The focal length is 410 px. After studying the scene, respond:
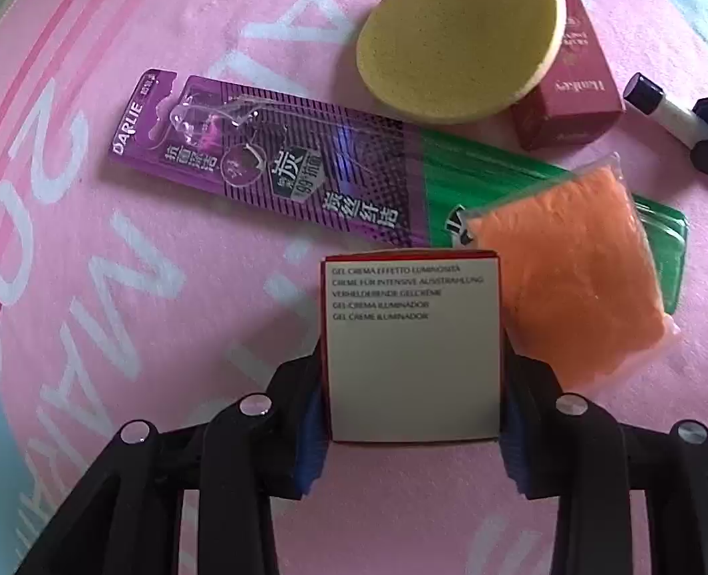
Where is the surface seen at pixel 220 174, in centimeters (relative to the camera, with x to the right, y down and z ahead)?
(-4.6, -3.7, 13.1)

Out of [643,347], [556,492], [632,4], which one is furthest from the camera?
[632,4]

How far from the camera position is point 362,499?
4.98 inches

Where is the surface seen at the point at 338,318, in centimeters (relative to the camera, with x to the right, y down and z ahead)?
(-0.3, 0.7, 8.8)

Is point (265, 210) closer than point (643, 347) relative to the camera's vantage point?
No

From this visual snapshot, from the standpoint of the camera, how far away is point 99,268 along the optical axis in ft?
0.469

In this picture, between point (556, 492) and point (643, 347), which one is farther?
point (643, 347)

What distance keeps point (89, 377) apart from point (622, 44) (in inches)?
10.20

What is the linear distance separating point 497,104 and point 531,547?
0.494 ft

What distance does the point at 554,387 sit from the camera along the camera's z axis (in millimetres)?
81

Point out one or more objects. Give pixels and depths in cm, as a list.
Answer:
- orange bag (573, 275): 9.7 cm
- green toothbrush pack (479, 175): 12.2 cm
- yellow sponge (459, 29): 10.7 cm
- purple toothbrush pack (253, 148): 13.0 cm
- maroon box (573, 96): 9.6 cm

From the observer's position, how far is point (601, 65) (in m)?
0.095

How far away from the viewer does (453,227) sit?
0.403 ft

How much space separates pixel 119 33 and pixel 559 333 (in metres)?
0.226

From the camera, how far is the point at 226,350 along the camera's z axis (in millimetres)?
134

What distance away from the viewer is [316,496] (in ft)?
0.421

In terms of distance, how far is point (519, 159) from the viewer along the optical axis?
0.395 feet

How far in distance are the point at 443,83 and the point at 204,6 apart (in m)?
0.120
